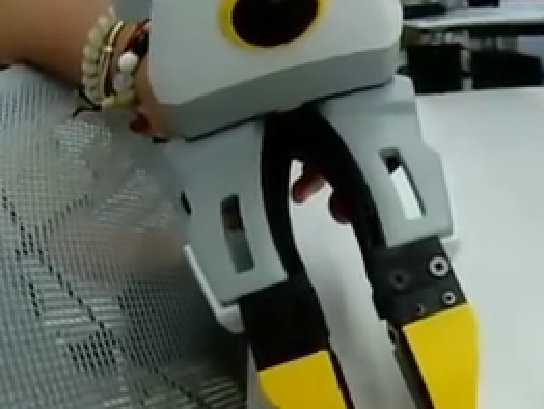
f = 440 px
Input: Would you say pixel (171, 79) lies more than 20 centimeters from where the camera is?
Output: No.
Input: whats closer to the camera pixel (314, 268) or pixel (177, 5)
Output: pixel (177, 5)
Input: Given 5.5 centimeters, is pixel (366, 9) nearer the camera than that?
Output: No.
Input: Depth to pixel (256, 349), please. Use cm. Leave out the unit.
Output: 11.8
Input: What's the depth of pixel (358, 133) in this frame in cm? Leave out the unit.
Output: 13.1
